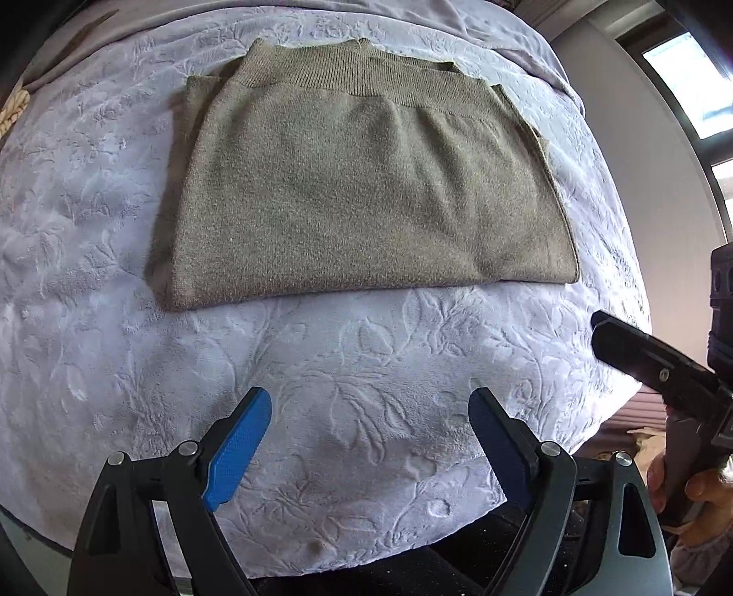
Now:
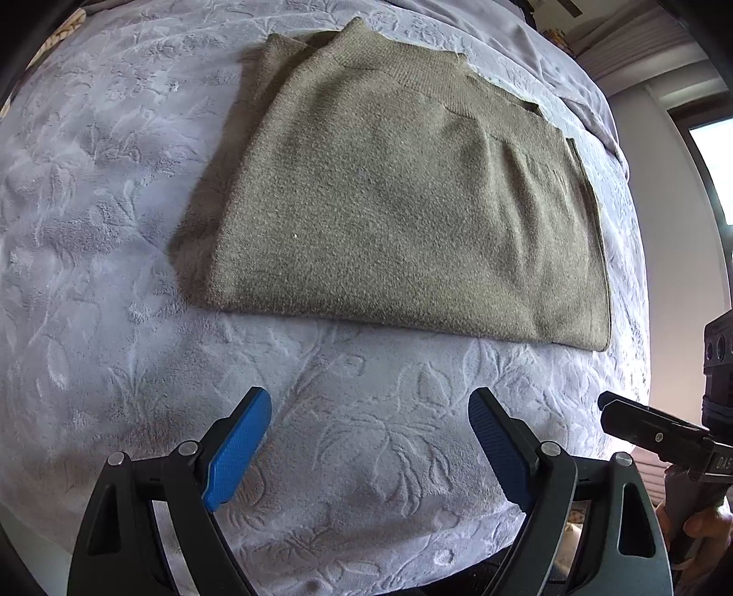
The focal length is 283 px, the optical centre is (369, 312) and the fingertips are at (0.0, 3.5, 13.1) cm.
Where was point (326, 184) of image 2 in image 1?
[248, 193]
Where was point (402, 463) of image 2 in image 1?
[355, 410]
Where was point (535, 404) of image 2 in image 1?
[492, 341]
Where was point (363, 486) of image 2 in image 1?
[325, 436]
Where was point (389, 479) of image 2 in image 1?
[347, 426]
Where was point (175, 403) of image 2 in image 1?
[166, 388]
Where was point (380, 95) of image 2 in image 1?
[284, 104]
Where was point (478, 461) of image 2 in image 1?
[436, 403]
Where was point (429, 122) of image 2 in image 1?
[333, 112]
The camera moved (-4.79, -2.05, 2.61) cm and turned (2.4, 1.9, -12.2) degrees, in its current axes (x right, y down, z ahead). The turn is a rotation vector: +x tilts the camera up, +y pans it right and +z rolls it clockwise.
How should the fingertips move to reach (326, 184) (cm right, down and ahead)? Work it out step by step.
In image 1: (248, 193)
Lens distortion: too large to triangulate
Depth ≈ 15.1 cm
Right of the camera ≈ -2.5 cm
Down from the camera ≈ -7.4 cm
From the fingertips = (right, down, depth) - fingertips = (-2.5, -7.4, 15.1) - (0.0, 3.5, 13.1) = (-2.5, -10.9, 2.0) cm
Is that point where the fingertips would close? no
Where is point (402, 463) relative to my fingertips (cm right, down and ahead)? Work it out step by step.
In image 1: (355, 410)
Lens distortion: large, but it has little effect on this depth
Without the rotation = (355, 410) rotated by (-2.4, -1.9, 12.2) degrees = (323, 417)
Disparity in x = 323 - 402 = -79 px
Pixels from centre = 323 - 369 = -46 px
Depth = (focal length · move right - pixels from centre · move ahead) / disparity = (283 · (-4.79) - (-46) · 2.61) / (-79) = (-1355.57 - (-120.06)) / (-79) = -1235.51 / (-79) = 15.6 cm
Right of the camera ≈ 2.0 cm
Down from the camera ≈ 9.3 cm
From the fingertips = (right, down, depth) - fingertips = (2.0, 9.3, 15.6) - (0.0, 3.5, 13.1) = (2.0, 5.8, 2.5) cm
Is that point where the fingertips would close? no
